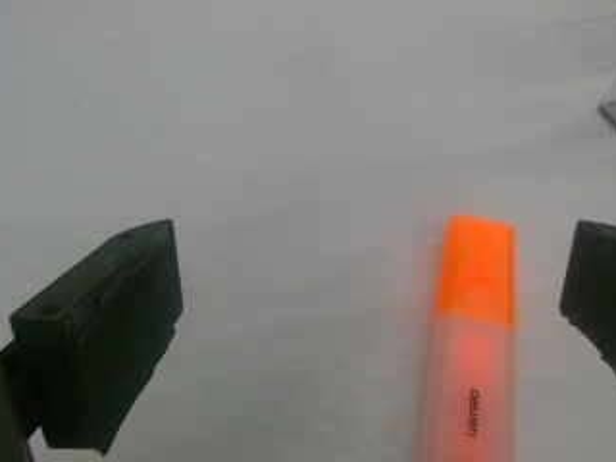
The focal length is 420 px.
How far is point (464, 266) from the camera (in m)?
0.14
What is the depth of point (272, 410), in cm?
12.9
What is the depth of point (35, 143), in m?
0.19
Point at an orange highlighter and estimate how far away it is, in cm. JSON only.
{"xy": [466, 430], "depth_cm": 11.3}
